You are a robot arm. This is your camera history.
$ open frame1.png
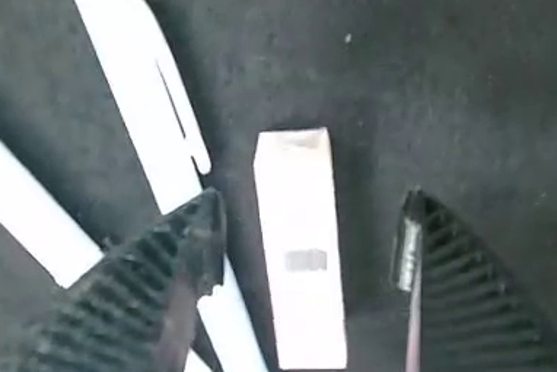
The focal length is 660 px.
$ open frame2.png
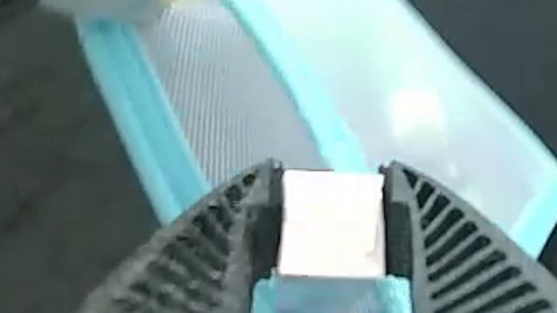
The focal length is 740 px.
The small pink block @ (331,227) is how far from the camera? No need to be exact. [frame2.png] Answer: ~124 mm
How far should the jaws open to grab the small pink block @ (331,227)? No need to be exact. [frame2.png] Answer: ~17 mm
